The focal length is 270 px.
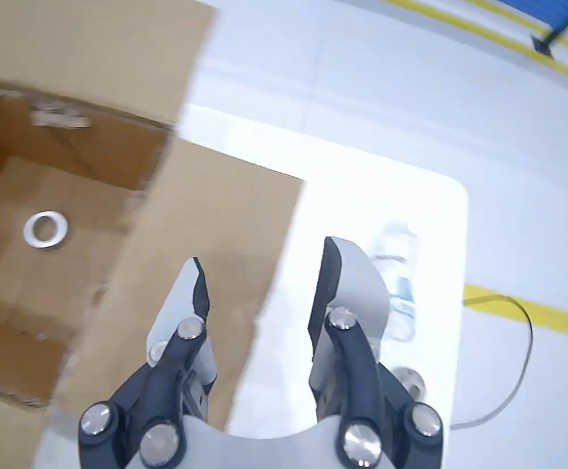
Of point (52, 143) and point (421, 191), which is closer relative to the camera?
point (52, 143)

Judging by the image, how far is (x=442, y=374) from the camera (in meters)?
0.359

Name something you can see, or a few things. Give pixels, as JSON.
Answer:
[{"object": "clear bottle", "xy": [402, 286]}]

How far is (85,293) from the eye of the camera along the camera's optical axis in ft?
1.094

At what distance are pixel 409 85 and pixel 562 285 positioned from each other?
1129mm

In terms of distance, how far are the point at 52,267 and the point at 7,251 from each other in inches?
2.70

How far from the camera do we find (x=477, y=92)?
4.748ft

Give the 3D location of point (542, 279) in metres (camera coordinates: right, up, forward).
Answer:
(1.060, -0.189, 1.086)

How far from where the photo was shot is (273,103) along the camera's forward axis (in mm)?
1229

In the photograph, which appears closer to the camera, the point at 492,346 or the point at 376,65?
the point at 492,346

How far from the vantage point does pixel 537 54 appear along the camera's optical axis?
5.354 feet

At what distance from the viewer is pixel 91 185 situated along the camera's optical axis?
37.7 cm

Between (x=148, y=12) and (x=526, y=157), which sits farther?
(x=526, y=157)

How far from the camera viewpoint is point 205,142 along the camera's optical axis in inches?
16.68

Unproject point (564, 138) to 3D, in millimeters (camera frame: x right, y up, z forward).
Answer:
(1538, 525, 1451)

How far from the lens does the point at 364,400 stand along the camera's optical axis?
65 millimetres

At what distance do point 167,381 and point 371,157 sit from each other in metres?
0.448

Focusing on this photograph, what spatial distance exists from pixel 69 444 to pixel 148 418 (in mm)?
377
